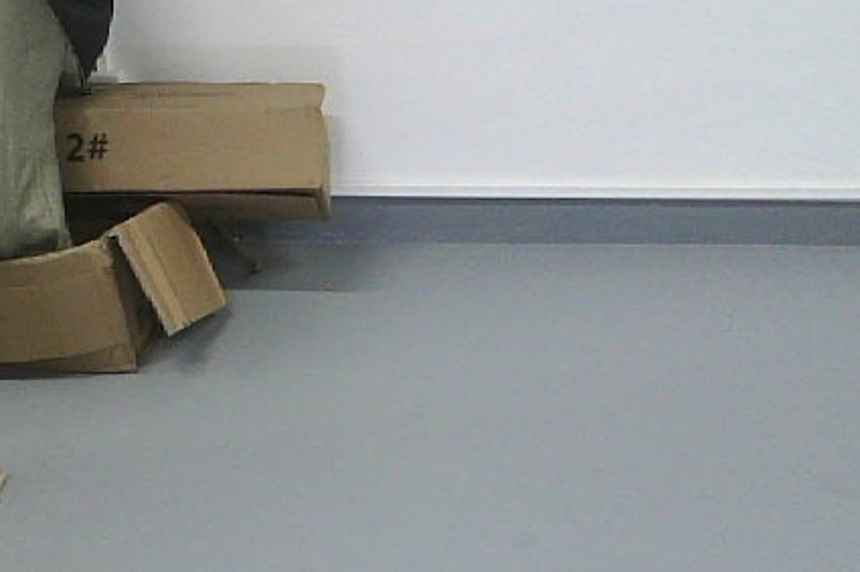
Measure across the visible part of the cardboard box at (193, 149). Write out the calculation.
Actual span ≈ 27.2 cm
Edges: (193, 83), (193, 213)
Span in pixels = 213 - 83 = 130 px
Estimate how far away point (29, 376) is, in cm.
187.4
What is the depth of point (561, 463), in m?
1.630
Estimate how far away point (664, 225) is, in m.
2.220
